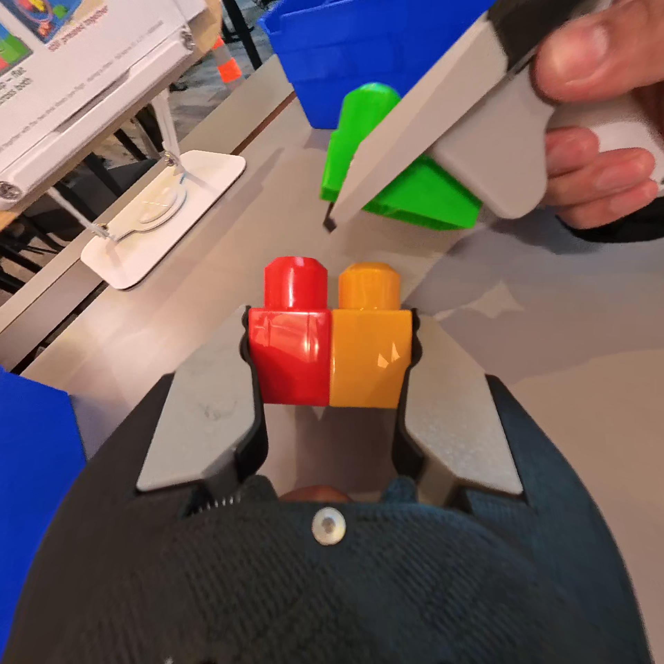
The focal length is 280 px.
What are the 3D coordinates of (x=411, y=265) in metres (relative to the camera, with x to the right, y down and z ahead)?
(0.059, -0.050, 0.209)

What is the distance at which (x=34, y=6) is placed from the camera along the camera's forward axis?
189mm

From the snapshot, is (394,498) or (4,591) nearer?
(394,498)

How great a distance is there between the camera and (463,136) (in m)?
0.093

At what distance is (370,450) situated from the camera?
16.0 cm

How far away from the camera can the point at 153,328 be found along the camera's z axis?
10.59 inches

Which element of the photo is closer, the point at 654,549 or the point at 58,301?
the point at 654,549

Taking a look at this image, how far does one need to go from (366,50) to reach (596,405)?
30.8 cm

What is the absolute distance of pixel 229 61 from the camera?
1.382 m

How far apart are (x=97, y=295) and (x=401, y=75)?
1.294 feet

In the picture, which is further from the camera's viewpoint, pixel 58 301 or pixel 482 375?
pixel 58 301

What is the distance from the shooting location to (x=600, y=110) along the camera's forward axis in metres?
0.108

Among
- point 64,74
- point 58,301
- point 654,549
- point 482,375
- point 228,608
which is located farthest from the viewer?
point 58,301

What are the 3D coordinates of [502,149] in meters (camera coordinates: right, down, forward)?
(0.059, -0.063, 0.096)

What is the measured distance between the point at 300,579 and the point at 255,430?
0.034 m

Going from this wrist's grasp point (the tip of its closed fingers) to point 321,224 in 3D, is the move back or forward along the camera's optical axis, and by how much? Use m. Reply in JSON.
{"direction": "forward", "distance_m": 0.109}

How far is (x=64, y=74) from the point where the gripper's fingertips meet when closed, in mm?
270

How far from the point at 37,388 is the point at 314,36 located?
0.387m

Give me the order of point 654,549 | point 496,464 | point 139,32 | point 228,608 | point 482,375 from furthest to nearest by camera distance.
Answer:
point 139,32, point 654,549, point 482,375, point 496,464, point 228,608

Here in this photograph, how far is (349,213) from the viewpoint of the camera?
0.100 m

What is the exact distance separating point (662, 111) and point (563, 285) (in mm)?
83

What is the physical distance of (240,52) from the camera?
3.216 m

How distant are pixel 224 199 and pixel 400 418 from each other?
355 millimetres

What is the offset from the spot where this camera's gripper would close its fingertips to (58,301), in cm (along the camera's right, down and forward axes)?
(-34.4, -2.4, 19.7)

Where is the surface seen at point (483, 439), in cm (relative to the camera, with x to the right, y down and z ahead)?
(3.8, 2.7, 6.9)

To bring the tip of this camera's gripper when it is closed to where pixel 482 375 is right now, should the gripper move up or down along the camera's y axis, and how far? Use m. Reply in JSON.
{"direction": "down", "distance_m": 0.028}

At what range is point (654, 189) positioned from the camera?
11.2cm
